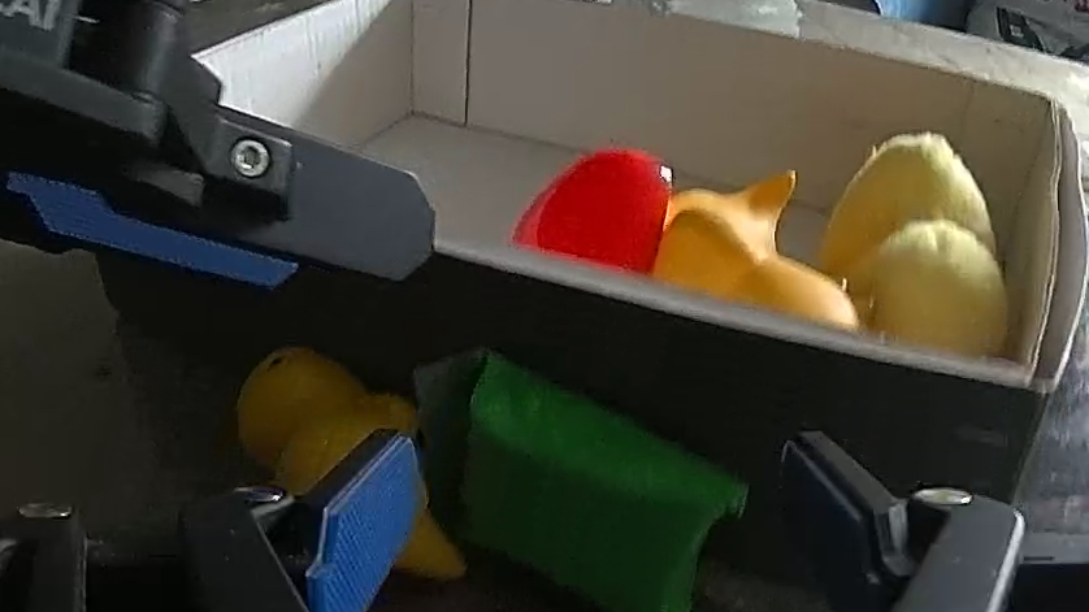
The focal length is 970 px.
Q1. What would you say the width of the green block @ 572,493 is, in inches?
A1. about 2.1 inches

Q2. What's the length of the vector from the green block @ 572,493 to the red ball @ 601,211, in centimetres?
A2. about 10.0 centimetres

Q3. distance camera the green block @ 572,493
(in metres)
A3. about 0.191 metres

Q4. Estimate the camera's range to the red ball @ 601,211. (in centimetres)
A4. about 27.3 centimetres

